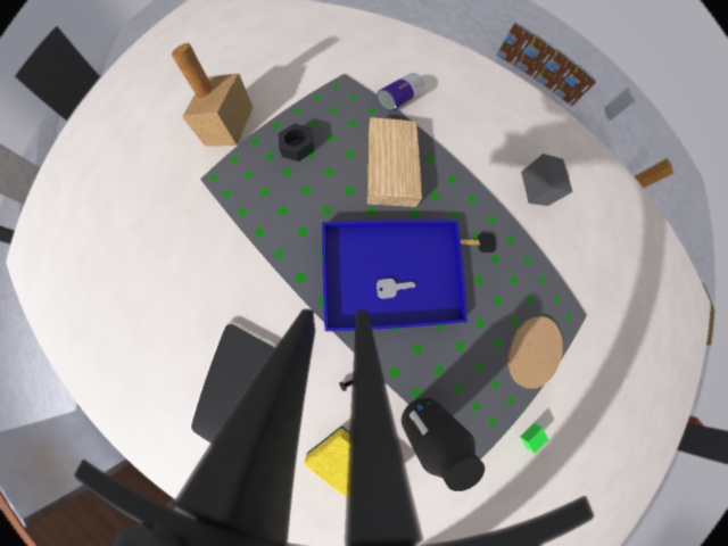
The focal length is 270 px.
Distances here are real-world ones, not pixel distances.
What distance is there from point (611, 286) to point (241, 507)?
0.492m

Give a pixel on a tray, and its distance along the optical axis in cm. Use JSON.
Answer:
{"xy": [399, 262], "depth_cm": 27.6}

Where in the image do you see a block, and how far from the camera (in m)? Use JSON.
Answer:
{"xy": [394, 163], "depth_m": 0.266}

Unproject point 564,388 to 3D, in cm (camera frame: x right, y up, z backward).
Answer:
(27.4, -15.7, -27.2)

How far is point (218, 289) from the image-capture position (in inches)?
10.48

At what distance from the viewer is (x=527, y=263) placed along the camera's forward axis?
289 mm

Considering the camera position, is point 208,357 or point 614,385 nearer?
point 208,357

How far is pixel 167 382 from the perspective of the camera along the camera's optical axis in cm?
24.5

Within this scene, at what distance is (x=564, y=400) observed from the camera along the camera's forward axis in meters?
0.269

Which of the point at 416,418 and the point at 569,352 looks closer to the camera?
the point at 416,418

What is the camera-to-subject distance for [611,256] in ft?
1.004

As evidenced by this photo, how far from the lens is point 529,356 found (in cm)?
26.9

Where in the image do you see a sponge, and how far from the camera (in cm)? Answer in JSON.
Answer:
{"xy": [331, 460], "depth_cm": 22.4}

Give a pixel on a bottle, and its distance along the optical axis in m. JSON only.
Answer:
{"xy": [443, 444], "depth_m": 0.166}

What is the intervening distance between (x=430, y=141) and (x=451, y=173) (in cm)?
5.0

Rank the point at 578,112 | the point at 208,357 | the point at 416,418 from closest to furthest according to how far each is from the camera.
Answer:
the point at 416,418 < the point at 208,357 < the point at 578,112

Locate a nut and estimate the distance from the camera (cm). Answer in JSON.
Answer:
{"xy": [292, 135], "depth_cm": 28.5}

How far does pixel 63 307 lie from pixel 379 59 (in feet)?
2.156

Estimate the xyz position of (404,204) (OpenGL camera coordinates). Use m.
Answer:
(0.044, 0.074, -0.282)

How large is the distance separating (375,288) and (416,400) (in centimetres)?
12.7

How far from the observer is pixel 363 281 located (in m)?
0.271

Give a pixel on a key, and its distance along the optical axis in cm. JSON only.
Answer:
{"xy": [391, 288], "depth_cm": 26.8}

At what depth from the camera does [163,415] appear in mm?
238
